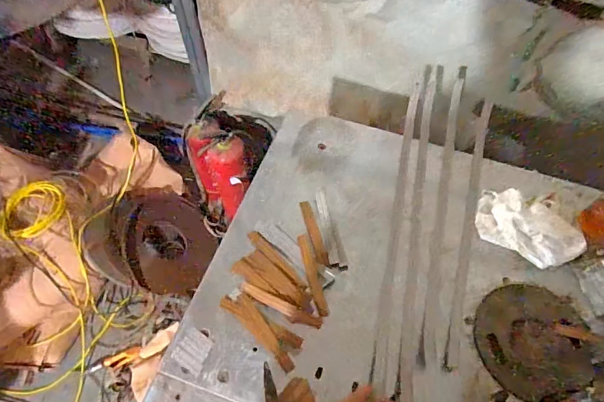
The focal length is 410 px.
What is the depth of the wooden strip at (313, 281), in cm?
71.6
